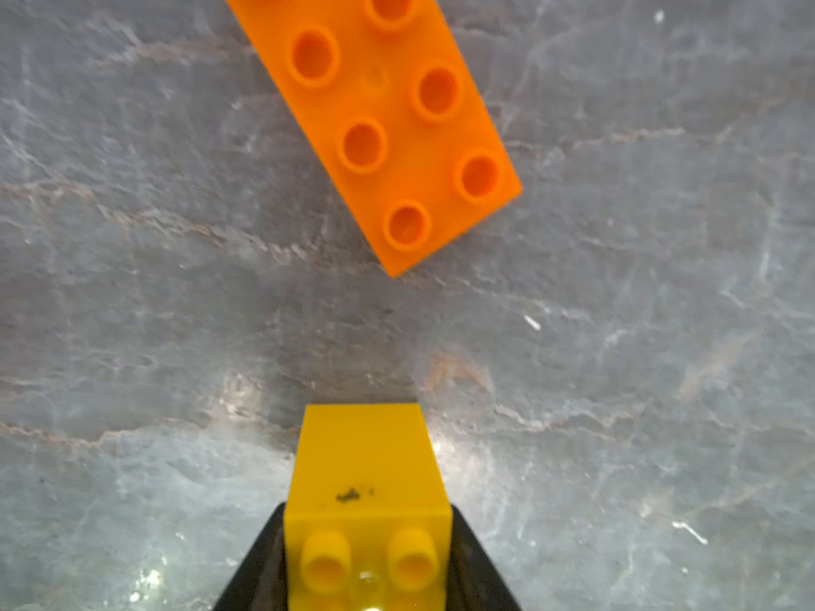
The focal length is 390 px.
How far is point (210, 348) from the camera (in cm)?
10.3
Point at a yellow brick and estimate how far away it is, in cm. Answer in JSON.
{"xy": [369, 518], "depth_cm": 7.3}
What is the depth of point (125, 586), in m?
0.120
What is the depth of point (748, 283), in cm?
10.6
